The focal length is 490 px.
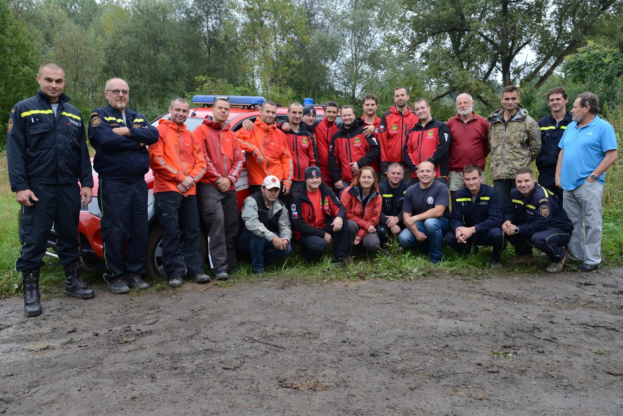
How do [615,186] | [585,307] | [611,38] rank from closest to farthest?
[585,307] < [615,186] < [611,38]

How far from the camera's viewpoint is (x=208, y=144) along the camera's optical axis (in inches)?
233

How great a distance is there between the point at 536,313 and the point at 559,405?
6.00 feet

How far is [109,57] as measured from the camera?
3253 centimetres

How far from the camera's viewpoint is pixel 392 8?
35.3m

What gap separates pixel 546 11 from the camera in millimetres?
26781

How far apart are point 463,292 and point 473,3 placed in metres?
23.8

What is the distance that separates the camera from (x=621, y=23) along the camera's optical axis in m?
23.7

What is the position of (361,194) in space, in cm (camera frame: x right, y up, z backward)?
(69, 19, -667)

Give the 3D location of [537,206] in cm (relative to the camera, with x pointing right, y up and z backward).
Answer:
(283, 1, -611)

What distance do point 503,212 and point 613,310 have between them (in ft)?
7.38

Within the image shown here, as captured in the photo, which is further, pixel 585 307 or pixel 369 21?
pixel 369 21

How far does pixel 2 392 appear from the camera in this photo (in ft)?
10.8

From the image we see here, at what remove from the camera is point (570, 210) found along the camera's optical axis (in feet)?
20.6

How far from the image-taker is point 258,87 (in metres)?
26.5

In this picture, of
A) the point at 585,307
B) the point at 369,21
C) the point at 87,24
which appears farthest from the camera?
the point at 87,24

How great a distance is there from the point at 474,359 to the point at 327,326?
128 cm

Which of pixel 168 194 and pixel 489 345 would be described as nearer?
pixel 489 345

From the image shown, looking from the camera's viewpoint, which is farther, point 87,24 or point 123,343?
point 87,24

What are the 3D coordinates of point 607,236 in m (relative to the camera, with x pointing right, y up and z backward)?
(4.49, -0.44, -7.40)

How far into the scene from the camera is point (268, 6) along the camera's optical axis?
993 inches

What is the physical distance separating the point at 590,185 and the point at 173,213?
5.06m

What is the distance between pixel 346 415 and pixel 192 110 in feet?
17.3
